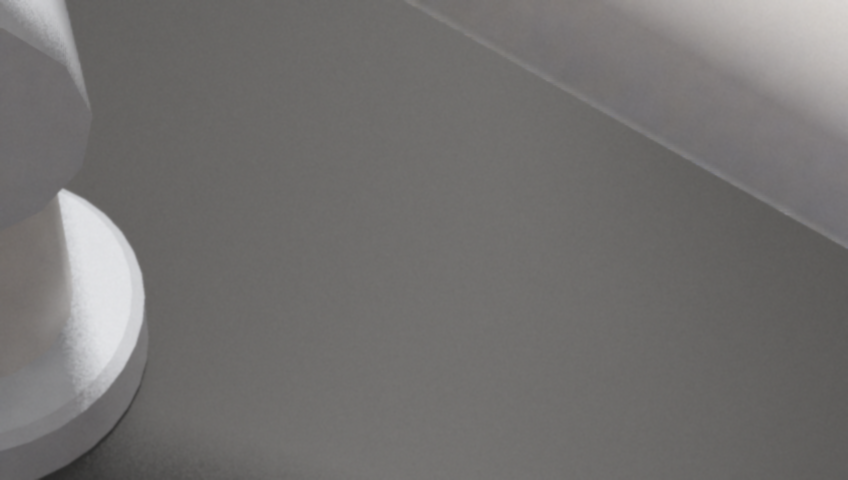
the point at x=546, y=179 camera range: 54.4 centimetres.
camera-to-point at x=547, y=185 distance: 54.3 centimetres.
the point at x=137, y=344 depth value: 44.4 centimetres.
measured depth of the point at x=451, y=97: 56.5 centimetres.
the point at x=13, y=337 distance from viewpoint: 40.9 centimetres.
